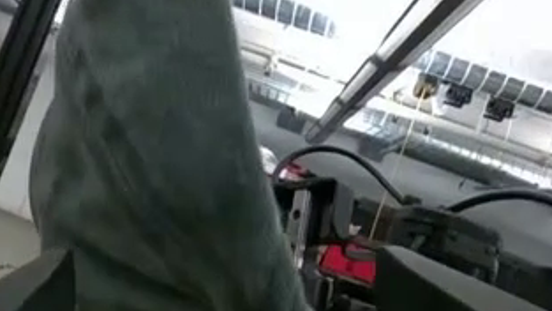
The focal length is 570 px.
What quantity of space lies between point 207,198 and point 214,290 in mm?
18

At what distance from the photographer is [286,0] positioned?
4398 millimetres

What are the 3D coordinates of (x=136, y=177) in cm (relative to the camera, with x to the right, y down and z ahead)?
(-2.8, 0.4, 11.0)

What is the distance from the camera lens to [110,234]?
0.376ft

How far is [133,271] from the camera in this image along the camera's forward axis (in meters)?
0.114

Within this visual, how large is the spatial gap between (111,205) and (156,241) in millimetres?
13

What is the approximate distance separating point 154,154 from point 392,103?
17.069 feet

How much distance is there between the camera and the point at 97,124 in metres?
0.113

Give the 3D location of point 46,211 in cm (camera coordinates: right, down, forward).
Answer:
(-5.3, 1.3, 12.5)

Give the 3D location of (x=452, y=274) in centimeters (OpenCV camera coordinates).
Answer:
(2.7, 1.9, 9.6)

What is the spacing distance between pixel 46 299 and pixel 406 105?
5.229m

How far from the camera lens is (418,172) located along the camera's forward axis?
18.239 feet

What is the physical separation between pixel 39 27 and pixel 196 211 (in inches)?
23.76

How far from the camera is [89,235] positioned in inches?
4.62

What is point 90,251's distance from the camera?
4.64 inches

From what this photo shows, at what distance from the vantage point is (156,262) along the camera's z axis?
0.364ft

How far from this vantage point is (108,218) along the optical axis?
0.376ft
